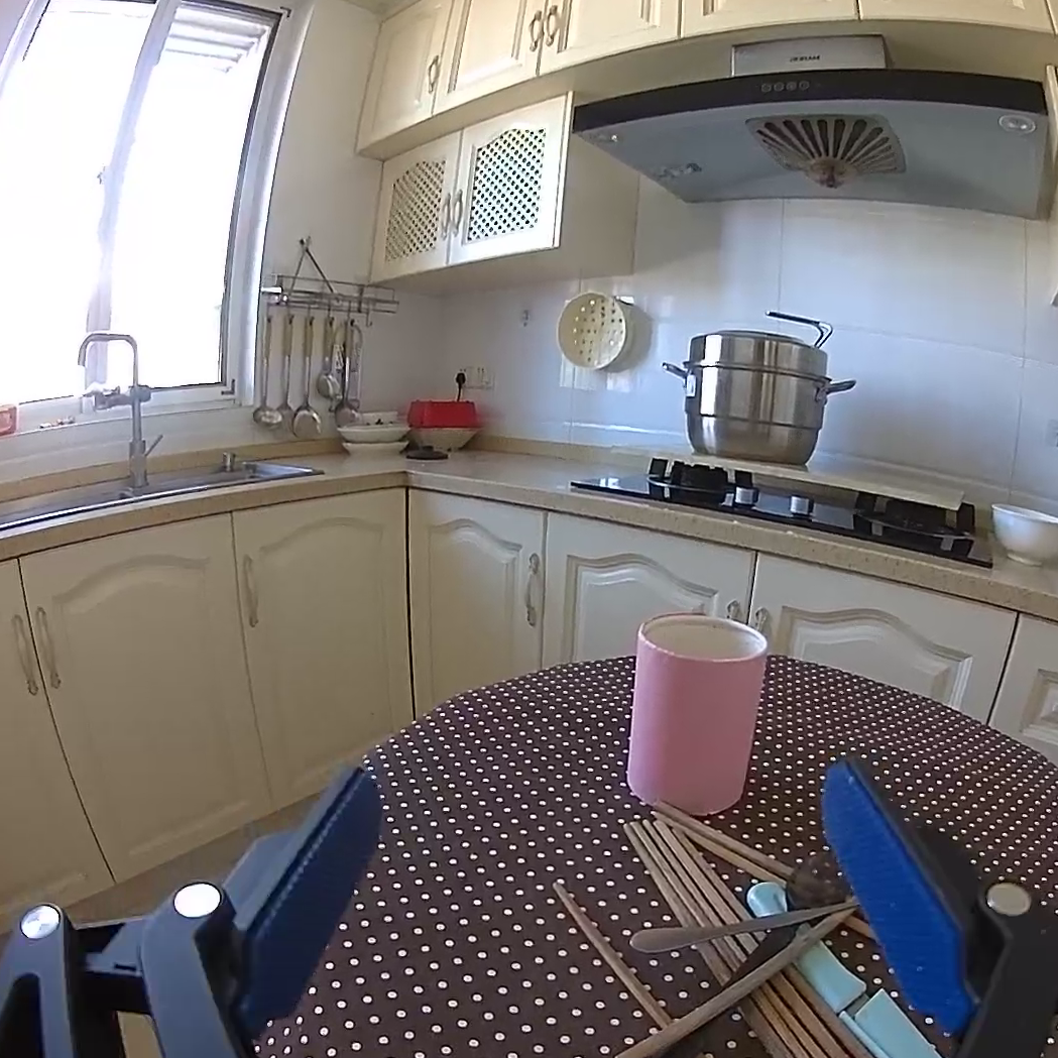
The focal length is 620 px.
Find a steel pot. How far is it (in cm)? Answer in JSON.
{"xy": [753, 414], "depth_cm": 109.8}
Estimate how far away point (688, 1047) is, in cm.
21.9
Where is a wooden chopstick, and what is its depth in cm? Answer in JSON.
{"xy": [602, 946], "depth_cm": 27.7}
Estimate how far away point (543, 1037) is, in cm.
22.2
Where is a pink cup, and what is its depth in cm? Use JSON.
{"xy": [697, 678], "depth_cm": 36.6}
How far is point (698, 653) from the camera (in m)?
0.421
